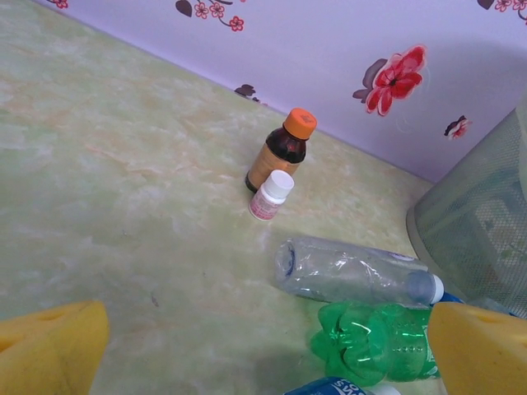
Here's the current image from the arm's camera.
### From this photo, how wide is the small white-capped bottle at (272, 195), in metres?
0.028 m

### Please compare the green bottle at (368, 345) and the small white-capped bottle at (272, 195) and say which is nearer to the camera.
The green bottle.

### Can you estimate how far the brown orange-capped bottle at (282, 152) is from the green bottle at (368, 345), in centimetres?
roughly 18.2 cm

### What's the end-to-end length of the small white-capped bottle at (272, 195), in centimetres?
Looks like 5.5 cm.

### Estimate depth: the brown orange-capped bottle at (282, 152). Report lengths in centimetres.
Around 31.6 cm.

